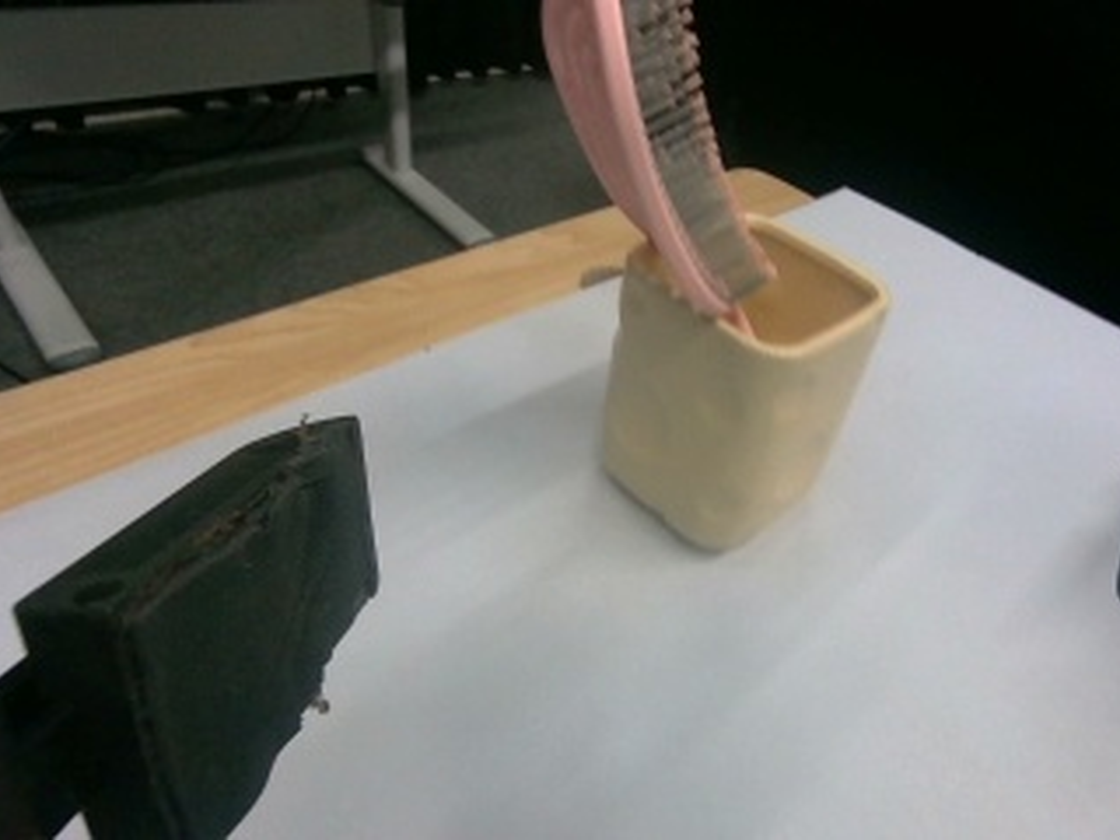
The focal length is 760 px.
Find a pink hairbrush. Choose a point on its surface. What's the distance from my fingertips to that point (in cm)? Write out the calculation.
Where the fingertips would meet: pixel (739, 471), depth ≈ 11.4 cm
Pink hairbrush: pixel (621, 43), depth ≈ 19.0 cm
Ahead = object depth − fingertip depth = 19.0 − 11.4 = 7.6 cm
Right of the fingertips ≈ -2.3 cm
Down from the fingertips ≈ -10.2 cm
Distance = √(ahead² + right² + down²) = √(7.6² + (-2.3)² + (-10.2)²) = 12.9 cm
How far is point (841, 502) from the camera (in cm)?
35.8
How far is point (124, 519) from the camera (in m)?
0.28
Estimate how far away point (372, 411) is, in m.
0.35
